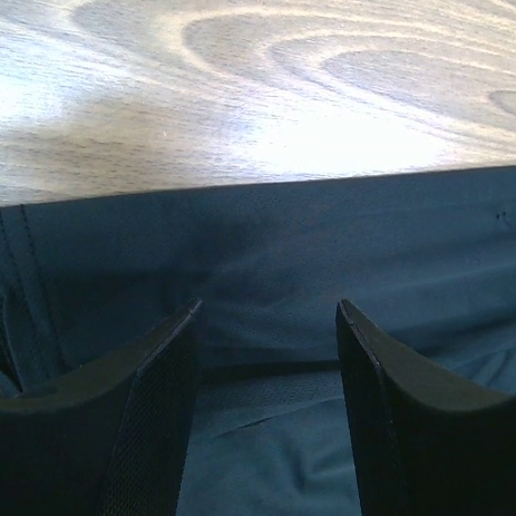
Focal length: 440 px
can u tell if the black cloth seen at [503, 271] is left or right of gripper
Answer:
right
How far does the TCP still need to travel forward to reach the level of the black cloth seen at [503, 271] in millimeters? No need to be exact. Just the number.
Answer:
71
